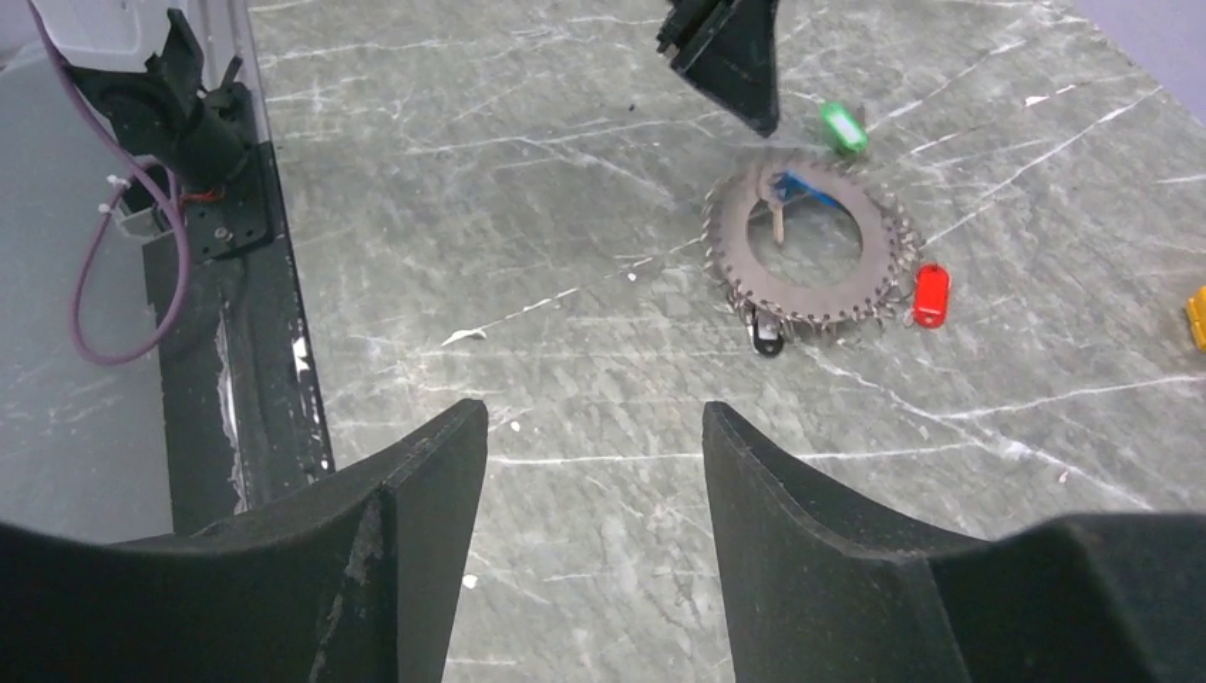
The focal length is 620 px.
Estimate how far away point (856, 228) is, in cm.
47.2
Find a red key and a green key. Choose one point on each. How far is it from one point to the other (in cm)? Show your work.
Red key: pixel (932, 295), depth ≈ 43.7 cm
Green key: pixel (848, 131), depth ≈ 48.3 cm
Offset across the image ≈ 13.8 cm
Depth offset = 48.3 - 43.7 = 4.6 cm
Total distance = sqrt(offset across the image^2 + depth offset^2) = sqrt(13.8^2 + 4.6^2) = 14.5 cm
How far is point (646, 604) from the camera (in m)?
0.387
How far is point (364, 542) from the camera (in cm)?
7.9
